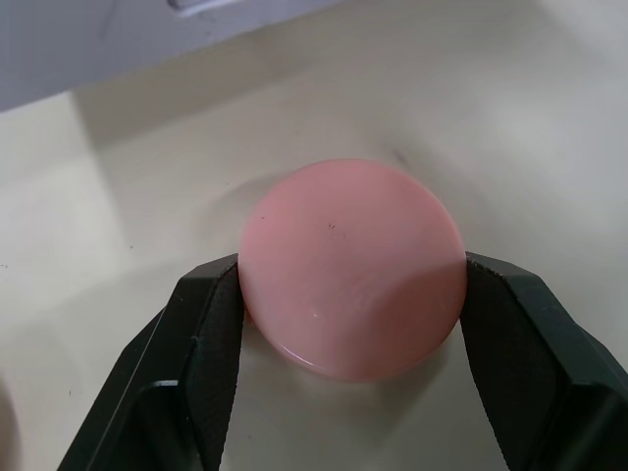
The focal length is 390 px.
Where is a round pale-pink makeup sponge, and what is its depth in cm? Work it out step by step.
Location: (351, 264)
Endpoints: (238, 270), (465, 270)
Apparent size = 465 − 238 = 227 px
True size ≈ 5.3 cm
Depth = focal length × true size ÷ apparent size = 390 × 5.3 ÷ 227 = 9.1 cm
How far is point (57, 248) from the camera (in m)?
0.110
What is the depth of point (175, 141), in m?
0.125
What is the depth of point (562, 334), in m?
0.062
